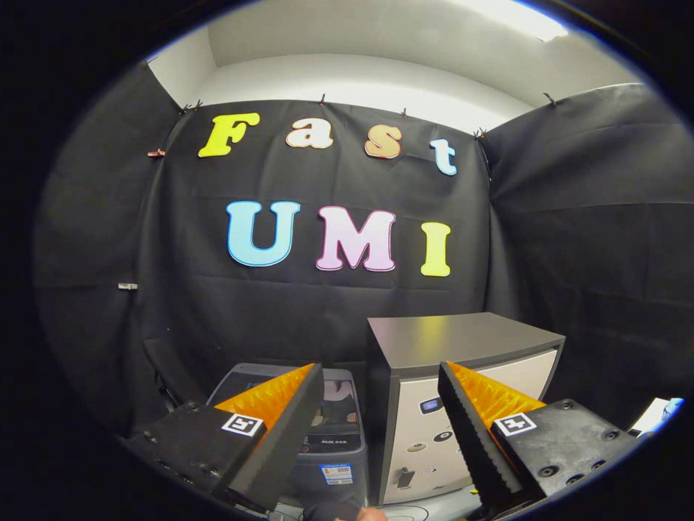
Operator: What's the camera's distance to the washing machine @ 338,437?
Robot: 0.367m
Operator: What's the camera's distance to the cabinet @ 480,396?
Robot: 0.086m
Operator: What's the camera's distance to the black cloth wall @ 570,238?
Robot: 0.692m
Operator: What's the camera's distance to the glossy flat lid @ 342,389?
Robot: 0.563m
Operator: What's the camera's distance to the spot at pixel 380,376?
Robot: 0.371m
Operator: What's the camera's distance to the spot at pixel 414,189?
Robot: 1.143m
